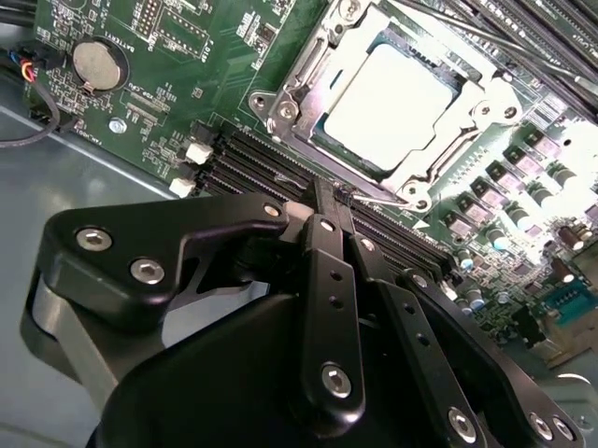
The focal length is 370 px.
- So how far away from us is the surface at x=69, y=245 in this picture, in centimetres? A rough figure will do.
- approximately 7 cm
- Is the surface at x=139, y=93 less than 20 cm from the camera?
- yes
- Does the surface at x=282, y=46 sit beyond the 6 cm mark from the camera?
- yes
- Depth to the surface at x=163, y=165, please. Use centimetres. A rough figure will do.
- approximately 19 cm
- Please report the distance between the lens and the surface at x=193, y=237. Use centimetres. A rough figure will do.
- approximately 9 cm
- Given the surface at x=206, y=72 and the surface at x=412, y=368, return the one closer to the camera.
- the surface at x=412, y=368
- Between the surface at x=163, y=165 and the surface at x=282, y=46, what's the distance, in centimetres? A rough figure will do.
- approximately 8 cm
